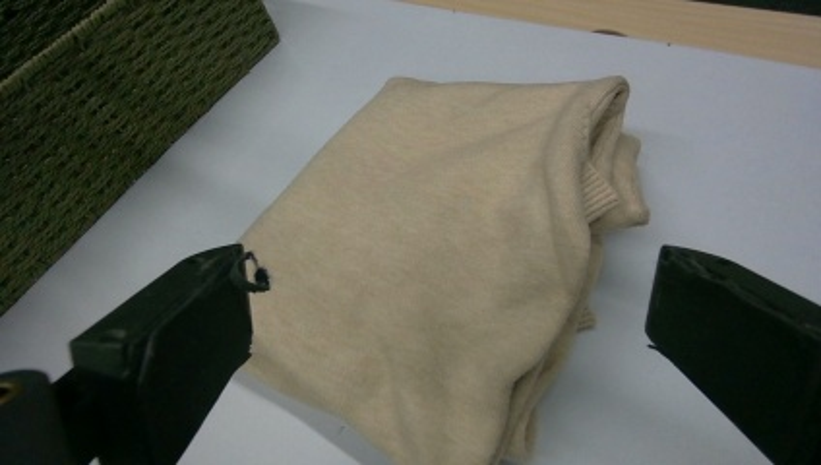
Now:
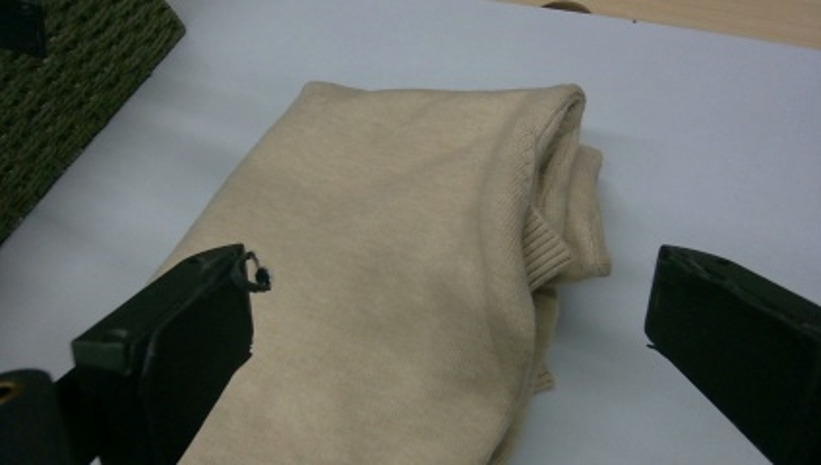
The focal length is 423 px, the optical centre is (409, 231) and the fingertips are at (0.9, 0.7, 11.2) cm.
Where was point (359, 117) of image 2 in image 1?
[439, 100]
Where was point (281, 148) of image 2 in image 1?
[373, 121]
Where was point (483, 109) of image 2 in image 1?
[543, 96]
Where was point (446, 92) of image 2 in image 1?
[512, 84]
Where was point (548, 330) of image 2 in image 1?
[594, 271]
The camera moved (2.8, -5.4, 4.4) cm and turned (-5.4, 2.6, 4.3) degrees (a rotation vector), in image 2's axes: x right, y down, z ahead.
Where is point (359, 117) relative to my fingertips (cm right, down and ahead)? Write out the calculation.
Match in image 1: (439, 100)
Lens distortion: small
Corrected for the turn = (439, 100) rotated by (5.4, -2.6, -4.3) degrees = (409, 54)
Disparity in y = 54 − 117 = -63 px
Pixels from centre = 54 − 231 = -177 px
Depth = (focal length × move down − pixels from centre × move ahead) ÷ disparity = (423 × (-5.4) − (-177) × 4.4) ÷ (-63) = (-2284.2 − (-778.8)) ÷ (-63) = -1505.4 ÷ (-63) = 23.9 cm
Right of the camera = (x − centre x) × depth ÷ focal length = (359 − 409) × 23.9 ÷ 423 = -2.8 cm
Down from the camera = (y − centre y) × depth ÷ focal length = (117 − 231) × 23.9 ÷ 423 = -6.4 cm
Offset = (right, down, depth) − fingertips = (-2.8, -6.4, 23.9) − (0.9, 0.7, 11.2) = (-3.7, -7.1, 12.7) cm
Between the fingers? no
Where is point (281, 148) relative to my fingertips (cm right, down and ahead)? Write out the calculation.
Match in image 1: (373, 121)
Lens distortion: small
Corrected for the turn = (373, 121) rotated by (5.4, -2.6, -4.3) degrees = (342, 80)
Disparity in y = 80 − 148 = -68 px
Pixels from centre = 80 − 231 = -151 px
Depth = (focal length × move down − pixels from centre × move ahead) ÷ disparity = (423 × (-5.4) − (-151) × 4.4) ÷ (-68) = (-2284.2 − (-664.4)) ÷ (-68) = -1619.8 ÷ (-68) = 23.8 cm
Right of the camera = (x − centre x) × depth ÷ focal length = (281 − 409) × 23.8 ÷ 423 = -7.2 cm
Down from the camera = (y − centre y) × depth ÷ focal length = (148 − 231) × 23.8 ÷ 423 = -4.7 cm
Offset = (right, down, depth) − fingertips = (-7.2, -4.7, 23.8) − (0.9, 0.7, 11.2) = (-8.1, -5.4, 12.6) cm
Between the fingers? no
